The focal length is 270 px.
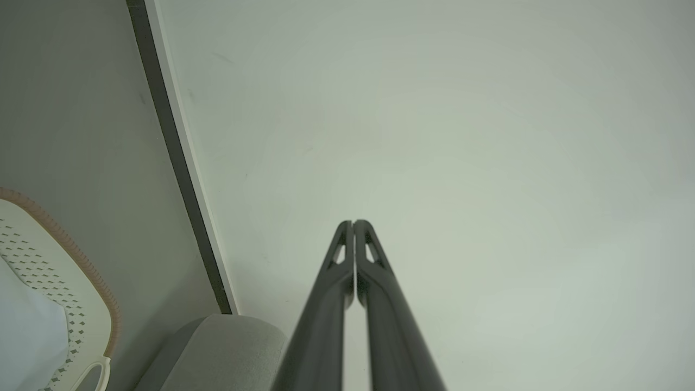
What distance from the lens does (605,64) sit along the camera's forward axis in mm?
545

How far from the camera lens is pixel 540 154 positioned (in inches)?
25.47

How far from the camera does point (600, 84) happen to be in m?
0.566

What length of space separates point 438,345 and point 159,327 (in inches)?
36.33

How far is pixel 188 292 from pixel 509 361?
3.950ft

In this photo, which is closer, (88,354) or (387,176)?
(88,354)

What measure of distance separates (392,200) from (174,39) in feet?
2.074

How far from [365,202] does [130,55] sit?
24.87 inches

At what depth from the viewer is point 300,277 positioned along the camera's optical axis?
34.09 inches

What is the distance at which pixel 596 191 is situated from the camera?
26.85 inches

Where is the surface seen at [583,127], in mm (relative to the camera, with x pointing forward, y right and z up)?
(610, 558, 190)

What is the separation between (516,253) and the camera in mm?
788

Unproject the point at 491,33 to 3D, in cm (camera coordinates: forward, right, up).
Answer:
(53.5, 29.4, 35.9)

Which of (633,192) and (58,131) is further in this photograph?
(633,192)

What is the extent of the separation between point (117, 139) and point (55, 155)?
0.421ft

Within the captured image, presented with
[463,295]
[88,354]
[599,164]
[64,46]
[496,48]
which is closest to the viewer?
[88,354]

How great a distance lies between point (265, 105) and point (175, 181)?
0.331 m

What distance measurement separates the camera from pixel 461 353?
101.8 cm

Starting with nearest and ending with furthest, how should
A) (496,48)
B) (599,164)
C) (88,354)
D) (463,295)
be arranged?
(88,354), (496,48), (599,164), (463,295)

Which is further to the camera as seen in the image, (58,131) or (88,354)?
(58,131)

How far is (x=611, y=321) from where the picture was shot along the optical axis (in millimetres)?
907

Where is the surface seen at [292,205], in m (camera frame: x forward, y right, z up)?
(0.741, -0.157, 0.005)

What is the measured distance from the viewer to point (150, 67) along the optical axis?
1.892 ft
